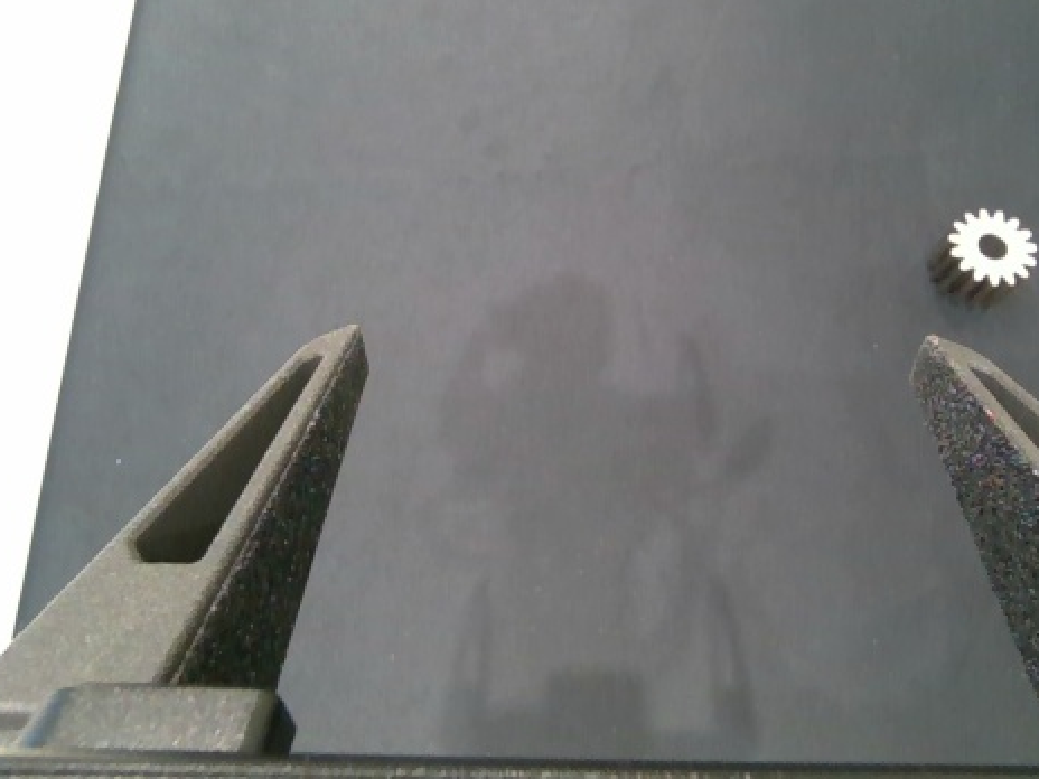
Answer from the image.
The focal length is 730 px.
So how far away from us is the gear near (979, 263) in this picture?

Roughly 13.9 inches.

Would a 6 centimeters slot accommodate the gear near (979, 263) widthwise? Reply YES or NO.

YES.

